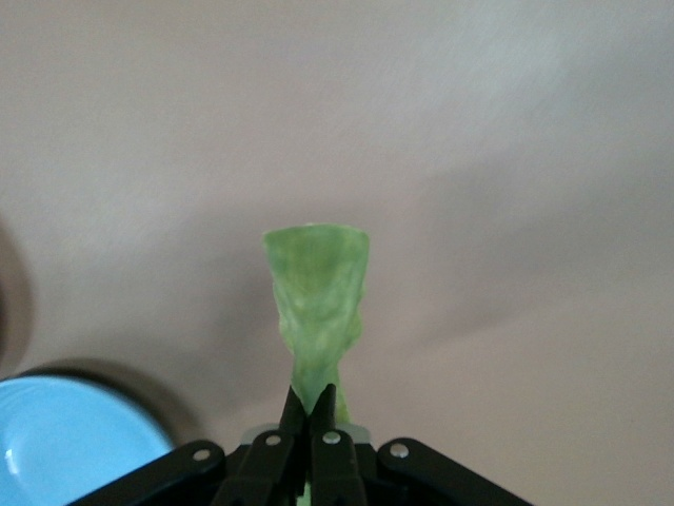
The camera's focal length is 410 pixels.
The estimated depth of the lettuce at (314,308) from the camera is 14 centimetres.
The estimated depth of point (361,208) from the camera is 29 centimetres.
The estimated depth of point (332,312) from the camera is 14 centimetres.
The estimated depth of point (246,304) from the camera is 31 centimetres.
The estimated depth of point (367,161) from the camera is 28 centimetres.
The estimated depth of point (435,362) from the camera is 31 centimetres.
